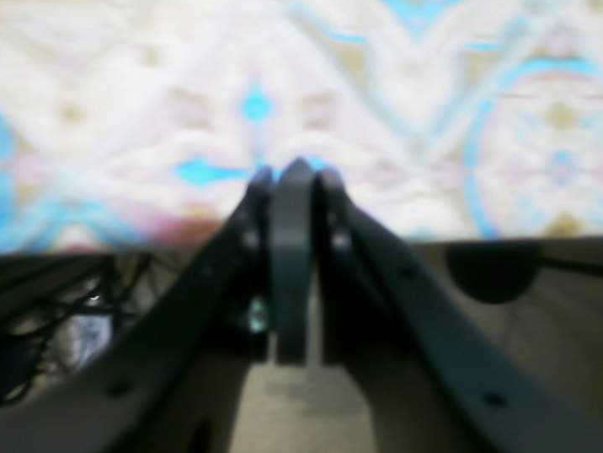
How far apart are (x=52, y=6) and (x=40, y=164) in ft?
0.17

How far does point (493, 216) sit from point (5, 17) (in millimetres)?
185

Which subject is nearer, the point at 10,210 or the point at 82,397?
the point at 82,397

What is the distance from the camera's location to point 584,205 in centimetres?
19.1

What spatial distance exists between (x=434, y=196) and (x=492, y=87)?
0.05 m

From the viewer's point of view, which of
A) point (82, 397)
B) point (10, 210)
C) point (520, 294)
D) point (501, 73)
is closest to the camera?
point (82, 397)

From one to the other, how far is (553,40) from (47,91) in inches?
7.46

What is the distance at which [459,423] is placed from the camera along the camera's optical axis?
55 millimetres

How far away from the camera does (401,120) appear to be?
17.3 centimetres

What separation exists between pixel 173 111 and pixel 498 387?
0.439ft

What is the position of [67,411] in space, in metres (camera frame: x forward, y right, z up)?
(0.054, -0.027, -0.022)

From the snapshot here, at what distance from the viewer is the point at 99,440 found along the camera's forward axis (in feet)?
0.16

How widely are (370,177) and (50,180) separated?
11.0 centimetres

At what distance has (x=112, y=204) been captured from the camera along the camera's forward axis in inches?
6.08

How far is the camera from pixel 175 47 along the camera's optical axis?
15.6 centimetres

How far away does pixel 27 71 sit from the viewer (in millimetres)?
147

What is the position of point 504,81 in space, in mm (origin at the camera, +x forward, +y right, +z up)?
(181, 80, 57)

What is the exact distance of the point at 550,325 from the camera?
2.653 ft

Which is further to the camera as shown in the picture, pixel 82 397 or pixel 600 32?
pixel 600 32

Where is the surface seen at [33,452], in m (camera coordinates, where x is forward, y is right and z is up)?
(0.048, -0.028, -0.024)

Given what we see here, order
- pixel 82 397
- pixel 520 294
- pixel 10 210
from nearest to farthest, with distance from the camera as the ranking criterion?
pixel 82 397 → pixel 10 210 → pixel 520 294

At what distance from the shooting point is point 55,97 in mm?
149

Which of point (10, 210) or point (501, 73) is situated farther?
point (501, 73)
